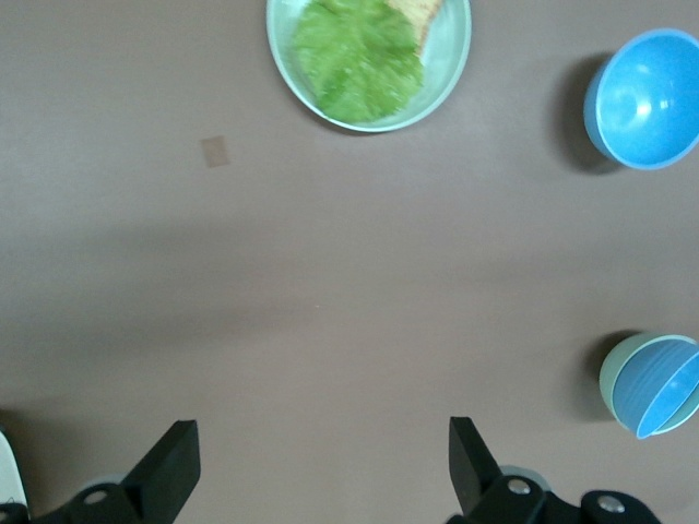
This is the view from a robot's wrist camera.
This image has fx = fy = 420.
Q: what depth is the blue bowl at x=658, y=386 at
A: 46.6 centimetres
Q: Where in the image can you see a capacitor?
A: Capacitor not found
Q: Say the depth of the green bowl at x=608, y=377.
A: 52.1 centimetres
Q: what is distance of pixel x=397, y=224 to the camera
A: 48.7 centimetres
